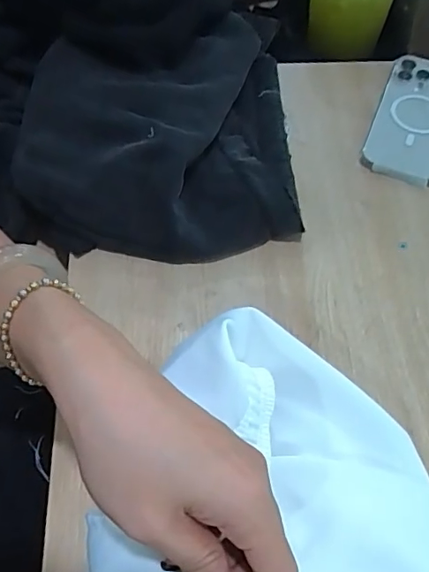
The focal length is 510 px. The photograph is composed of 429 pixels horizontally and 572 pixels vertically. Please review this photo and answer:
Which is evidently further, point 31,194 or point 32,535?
point 31,194

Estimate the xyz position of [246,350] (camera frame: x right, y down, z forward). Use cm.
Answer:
(2.2, 4.3, 33.3)

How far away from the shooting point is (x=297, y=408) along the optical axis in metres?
0.325

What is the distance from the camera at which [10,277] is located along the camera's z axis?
258 mm

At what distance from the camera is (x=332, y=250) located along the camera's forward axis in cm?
42.8

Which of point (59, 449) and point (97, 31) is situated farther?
point (97, 31)

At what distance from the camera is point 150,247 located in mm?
420

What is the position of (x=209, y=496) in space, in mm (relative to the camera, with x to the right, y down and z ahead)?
(-2, 83, 194)

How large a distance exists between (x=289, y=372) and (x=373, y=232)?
0.176 m

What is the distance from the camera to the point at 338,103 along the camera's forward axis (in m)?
0.530

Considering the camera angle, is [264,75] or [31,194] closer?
[31,194]

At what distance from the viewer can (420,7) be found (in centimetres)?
56.1

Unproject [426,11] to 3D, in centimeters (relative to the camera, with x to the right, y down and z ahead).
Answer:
(23.1, -29.7, 55.7)

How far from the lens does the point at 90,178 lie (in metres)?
0.424

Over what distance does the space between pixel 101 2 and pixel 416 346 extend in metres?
0.381

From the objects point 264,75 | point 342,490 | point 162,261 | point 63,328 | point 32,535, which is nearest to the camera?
point 63,328

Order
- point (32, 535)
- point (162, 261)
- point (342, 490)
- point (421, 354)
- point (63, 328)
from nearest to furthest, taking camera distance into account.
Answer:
point (63, 328) < point (342, 490) < point (32, 535) < point (421, 354) < point (162, 261)

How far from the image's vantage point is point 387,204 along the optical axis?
17.86 inches

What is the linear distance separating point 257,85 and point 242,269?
8.26 inches

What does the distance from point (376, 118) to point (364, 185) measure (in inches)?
3.13

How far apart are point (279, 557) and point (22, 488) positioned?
8.31 inches

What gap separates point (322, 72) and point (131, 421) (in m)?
0.475

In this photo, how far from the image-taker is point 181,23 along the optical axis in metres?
0.481
